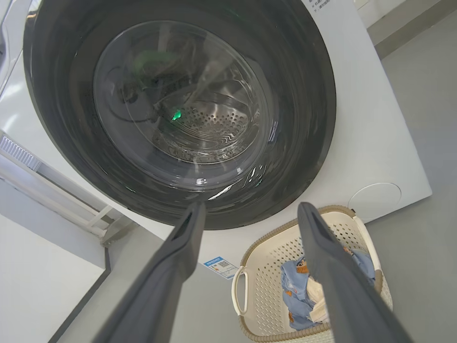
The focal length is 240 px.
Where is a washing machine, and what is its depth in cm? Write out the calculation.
Location: (213, 101)
Endpoints: (5, 132), (408, 132)
Apparent span = 408 - 5 = 403 px
True span ≈ 69.2 cm
Distance = focal length × true span / apparent span = 240 × 69.2 / 403 = 41.2 cm
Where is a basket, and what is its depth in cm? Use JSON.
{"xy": [264, 315], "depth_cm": 47.8}
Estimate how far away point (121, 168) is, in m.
0.435
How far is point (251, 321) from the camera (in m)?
0.438
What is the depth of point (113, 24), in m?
0.307
